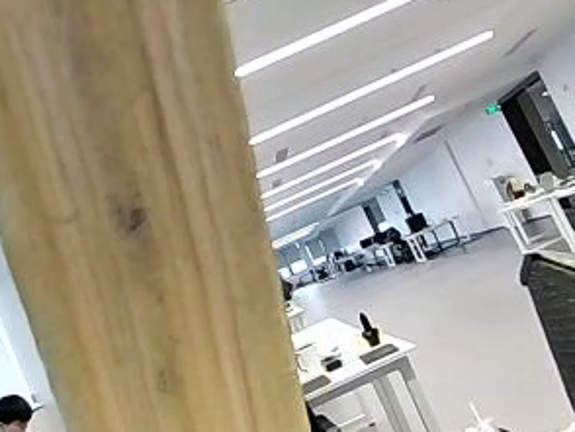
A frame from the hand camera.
The camera sees the surface at <161, 184> at a depth of 94 mm.
The camera sees the surface at <133, 143> at a depth of 92 mm.
The camera sees the surface at <169, 225> at a depth of 95 mm.
The camera sees the surface at <14, 77> at a depth of 86 mm.
The camera sees the surface at <155, 94> at a depth of 92 mm.
